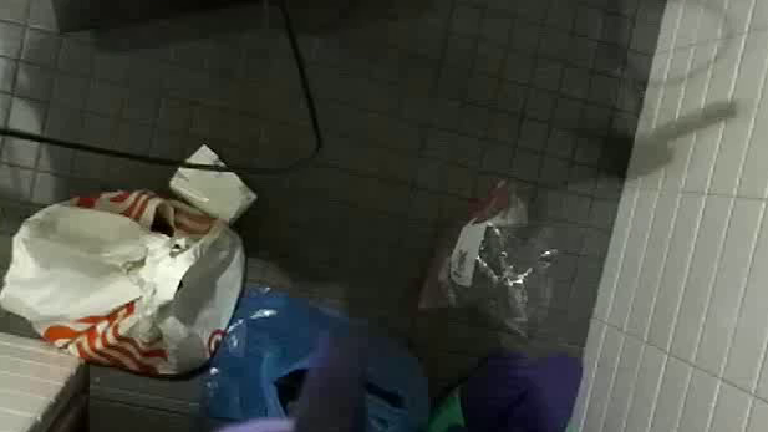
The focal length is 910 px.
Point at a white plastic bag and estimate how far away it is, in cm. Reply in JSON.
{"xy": [125, 278], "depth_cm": 123.2}
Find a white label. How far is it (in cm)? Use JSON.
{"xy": [467, 250], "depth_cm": 144.6}
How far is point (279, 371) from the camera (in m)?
1.205
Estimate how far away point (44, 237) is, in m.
1.295
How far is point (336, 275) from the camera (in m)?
1.478
